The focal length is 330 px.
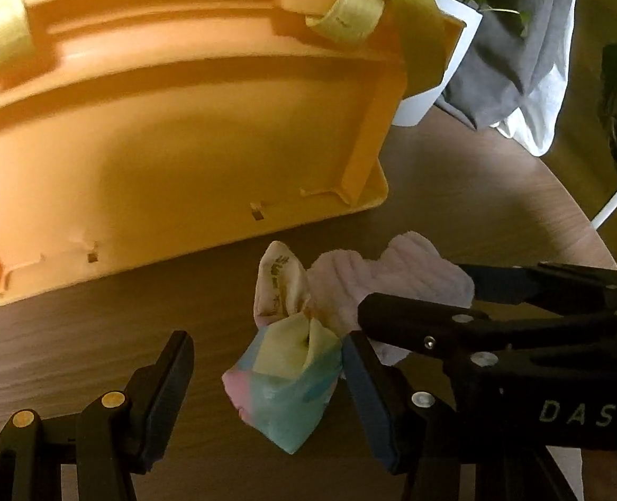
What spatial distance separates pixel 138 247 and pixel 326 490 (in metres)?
0.149

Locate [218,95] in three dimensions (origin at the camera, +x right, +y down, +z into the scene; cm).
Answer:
(-3.2, -5.9, 10.9)

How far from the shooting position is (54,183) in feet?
0.326

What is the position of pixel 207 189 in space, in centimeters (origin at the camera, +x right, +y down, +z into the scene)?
(-4.9, -3.0, 15.1)

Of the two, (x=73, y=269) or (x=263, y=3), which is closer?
(x=263, y=3)

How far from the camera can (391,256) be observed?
0.526ft

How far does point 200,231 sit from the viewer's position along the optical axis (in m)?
0.164

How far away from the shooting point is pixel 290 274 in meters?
0.117

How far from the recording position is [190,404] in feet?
0.413

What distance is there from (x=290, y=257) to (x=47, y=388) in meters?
0.132

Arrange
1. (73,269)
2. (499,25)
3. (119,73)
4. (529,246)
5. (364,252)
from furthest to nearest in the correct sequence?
(499,25), (529,246), (364,252), (73,269), (119,73)

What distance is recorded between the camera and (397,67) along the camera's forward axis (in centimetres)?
12.5

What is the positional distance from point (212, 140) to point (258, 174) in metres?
0.037

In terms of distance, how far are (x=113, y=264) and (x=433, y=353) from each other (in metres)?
0.147

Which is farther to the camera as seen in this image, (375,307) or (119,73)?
(375,307)

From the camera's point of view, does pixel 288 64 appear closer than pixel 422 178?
Yes

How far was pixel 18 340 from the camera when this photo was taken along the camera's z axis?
0.113 metres

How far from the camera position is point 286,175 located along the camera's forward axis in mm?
171

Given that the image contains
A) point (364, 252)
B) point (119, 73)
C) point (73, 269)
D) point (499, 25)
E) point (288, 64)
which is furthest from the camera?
point (499, 25)

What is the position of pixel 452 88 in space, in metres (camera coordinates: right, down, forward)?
(0.209, -0.224, 0.385)

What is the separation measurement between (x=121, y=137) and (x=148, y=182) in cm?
2.9

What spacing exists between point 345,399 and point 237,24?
16.2 cm

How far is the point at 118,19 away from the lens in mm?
64
